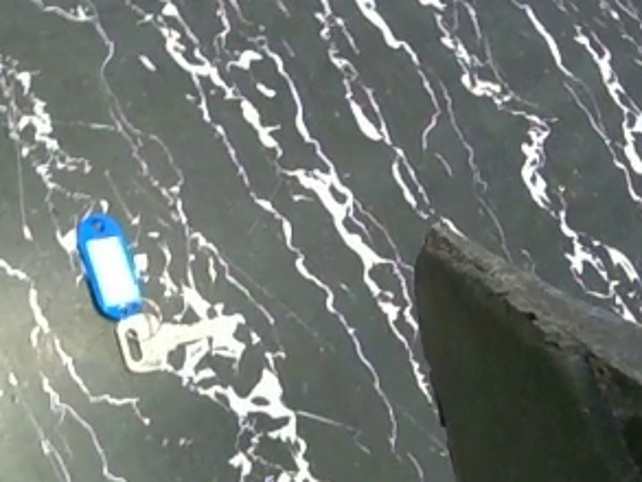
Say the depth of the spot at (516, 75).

58.5 cm

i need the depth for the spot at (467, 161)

53.0 cm

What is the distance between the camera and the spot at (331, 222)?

45.6 cm

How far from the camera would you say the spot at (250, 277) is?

41.7 cm

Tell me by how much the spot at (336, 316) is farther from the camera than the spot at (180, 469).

7.1 cm

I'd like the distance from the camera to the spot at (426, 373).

45.4 cm

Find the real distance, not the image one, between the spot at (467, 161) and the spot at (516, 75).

9.3 cm

